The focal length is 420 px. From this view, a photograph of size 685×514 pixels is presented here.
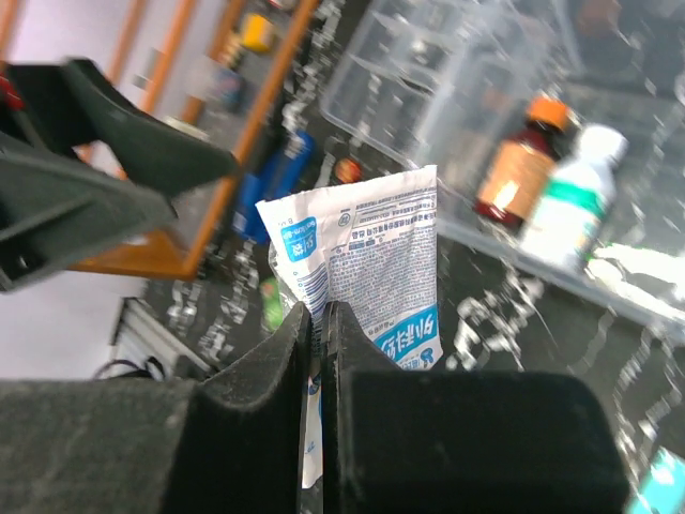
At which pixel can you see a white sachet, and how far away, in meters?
(375,245), 0.161 meters

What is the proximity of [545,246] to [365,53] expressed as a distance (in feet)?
1.05

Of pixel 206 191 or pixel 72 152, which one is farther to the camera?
pixel 206 191

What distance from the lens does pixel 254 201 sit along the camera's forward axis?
0.52 m

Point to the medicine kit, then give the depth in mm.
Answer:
(643, 282), 297 mm

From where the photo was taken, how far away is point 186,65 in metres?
0.65

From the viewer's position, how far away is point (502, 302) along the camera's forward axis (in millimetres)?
357

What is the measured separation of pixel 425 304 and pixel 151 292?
650 mm

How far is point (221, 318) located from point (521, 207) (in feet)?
1.41

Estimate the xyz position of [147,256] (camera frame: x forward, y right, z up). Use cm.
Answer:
(59.8, -28.0, 0.6)

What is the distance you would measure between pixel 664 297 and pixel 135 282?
0.77 metres

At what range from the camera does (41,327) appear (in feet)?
2.24

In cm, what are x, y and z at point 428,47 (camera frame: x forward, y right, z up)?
(43.4, 8.9, 22.1)

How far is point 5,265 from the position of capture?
18.7 cm

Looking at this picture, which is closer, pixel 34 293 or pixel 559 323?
pixel 559 323

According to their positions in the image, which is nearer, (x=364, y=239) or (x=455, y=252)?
(x=364, y=239)

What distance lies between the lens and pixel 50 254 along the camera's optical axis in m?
0.20

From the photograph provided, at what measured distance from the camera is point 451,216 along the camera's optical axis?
395mm

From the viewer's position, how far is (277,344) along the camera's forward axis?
0.10 metres
